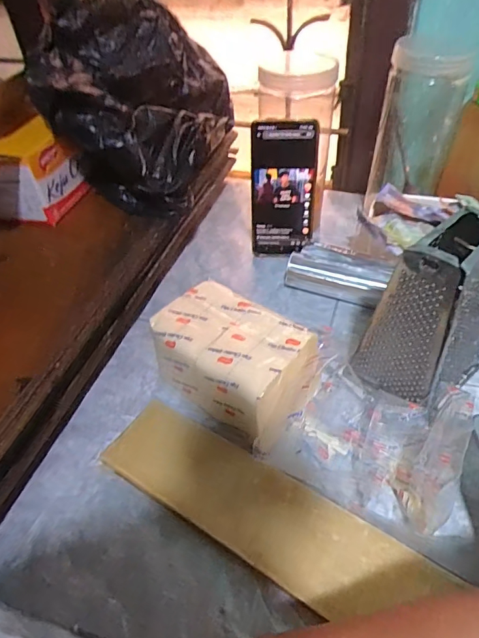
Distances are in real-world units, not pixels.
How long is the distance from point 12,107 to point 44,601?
1.838 ft

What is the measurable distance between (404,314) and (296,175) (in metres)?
0.242

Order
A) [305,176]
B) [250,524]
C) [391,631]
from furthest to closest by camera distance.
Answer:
[305,176], [250,524], [391,631]

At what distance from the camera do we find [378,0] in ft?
1.687

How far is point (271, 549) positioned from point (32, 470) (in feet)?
0.703

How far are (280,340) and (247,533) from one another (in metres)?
0.153

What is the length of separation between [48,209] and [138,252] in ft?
0.406

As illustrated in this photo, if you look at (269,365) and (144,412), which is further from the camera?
(144,412)

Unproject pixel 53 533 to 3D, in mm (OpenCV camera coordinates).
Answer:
(-144, 166, 330)

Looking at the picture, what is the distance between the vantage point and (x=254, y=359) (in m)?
0.352

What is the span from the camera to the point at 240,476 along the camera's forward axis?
1.133ft

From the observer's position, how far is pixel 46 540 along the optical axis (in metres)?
0.326

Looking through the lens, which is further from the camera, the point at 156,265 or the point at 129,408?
the point at 156,265

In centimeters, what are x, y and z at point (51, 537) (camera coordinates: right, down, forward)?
(-14.4, 16.7, 32.8)

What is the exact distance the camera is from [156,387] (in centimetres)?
43.4

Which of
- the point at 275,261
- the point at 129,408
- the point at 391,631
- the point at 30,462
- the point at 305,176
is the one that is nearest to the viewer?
the point at 391,631

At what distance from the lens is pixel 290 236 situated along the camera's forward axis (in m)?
0.549

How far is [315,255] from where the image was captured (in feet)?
1.705

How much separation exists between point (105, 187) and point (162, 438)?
0.320 meters

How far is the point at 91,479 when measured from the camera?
1.203 ft

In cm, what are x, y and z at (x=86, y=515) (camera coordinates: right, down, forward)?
(-12.4, 15.9, 34.7)

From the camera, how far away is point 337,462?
1.208ft
